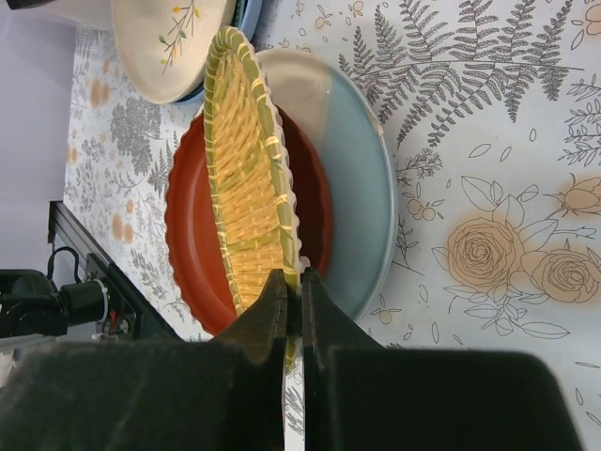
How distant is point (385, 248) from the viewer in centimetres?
19.2

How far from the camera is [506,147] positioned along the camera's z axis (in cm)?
19.5

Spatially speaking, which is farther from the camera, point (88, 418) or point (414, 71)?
point (414, 71)

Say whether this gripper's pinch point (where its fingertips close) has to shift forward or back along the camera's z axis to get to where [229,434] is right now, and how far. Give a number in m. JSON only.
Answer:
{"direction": "back", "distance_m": 0.114}

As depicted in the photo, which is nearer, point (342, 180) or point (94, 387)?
point (94, 387)

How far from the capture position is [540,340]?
189 mm

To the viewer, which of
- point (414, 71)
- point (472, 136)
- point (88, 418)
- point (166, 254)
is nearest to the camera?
point (88, 418)

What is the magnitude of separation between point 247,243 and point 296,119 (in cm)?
8.6

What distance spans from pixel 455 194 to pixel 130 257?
0.453 m

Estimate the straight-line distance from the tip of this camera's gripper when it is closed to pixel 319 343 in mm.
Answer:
74

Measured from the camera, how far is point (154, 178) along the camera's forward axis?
0.460 metres

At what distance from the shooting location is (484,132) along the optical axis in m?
0.202

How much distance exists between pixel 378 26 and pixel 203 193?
17.8 centimetres

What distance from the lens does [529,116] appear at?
0.616ft

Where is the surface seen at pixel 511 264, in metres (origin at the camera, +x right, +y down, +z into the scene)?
(0.113, 0.019, 0.197)

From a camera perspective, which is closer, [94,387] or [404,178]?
[94,387]

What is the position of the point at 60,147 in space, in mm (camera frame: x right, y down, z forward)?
(-464, -157, 704)

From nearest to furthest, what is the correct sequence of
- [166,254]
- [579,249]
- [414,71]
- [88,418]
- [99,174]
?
1. [88,418]
2. [579,249]
3. [414,71]
4. [166,254]
5. [99,174]

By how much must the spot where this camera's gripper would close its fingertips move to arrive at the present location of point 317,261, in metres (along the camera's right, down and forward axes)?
(0.011, -0.002, 0.051)

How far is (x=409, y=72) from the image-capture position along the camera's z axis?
229 millimetres

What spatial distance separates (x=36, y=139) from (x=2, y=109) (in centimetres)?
6.6

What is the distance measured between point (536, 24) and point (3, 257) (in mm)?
907

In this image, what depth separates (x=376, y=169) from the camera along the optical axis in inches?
7.75

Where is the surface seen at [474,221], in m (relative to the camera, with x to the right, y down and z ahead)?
(0.099, -0.005, 0.208)

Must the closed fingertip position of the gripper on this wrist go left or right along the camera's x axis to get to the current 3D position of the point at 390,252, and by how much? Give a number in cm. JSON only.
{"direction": "right", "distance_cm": 4.7}

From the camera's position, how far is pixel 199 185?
0.996 feet

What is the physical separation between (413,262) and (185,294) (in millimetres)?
180
